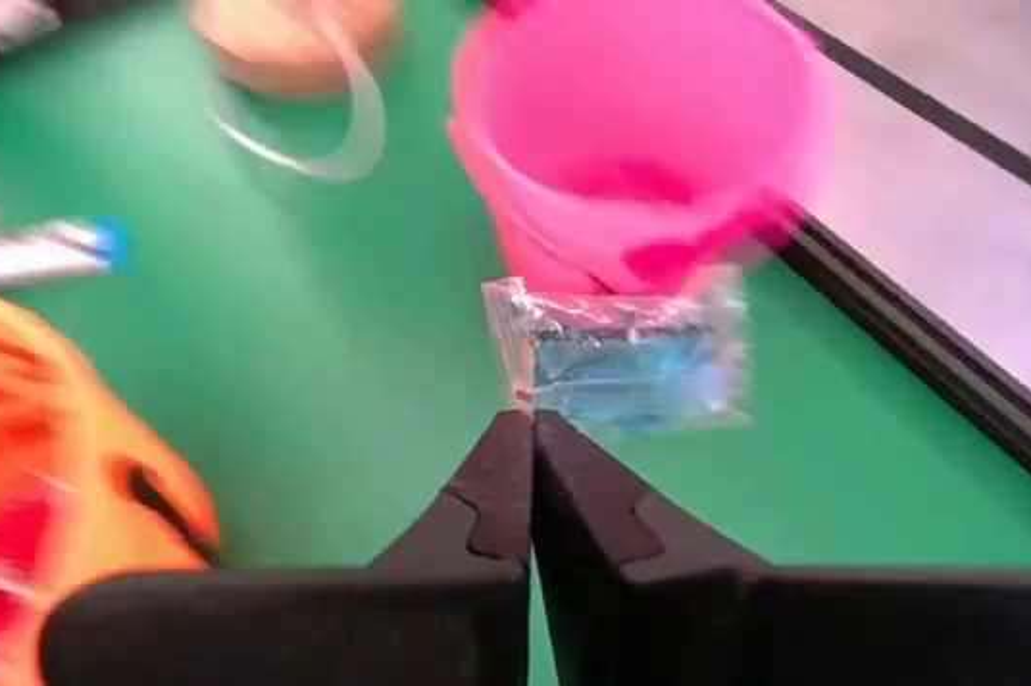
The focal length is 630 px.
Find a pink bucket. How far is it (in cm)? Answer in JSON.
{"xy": [639, 127], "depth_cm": 33.9}
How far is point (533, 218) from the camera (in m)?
0.248
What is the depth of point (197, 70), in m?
0.453
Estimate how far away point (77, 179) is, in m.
0.412
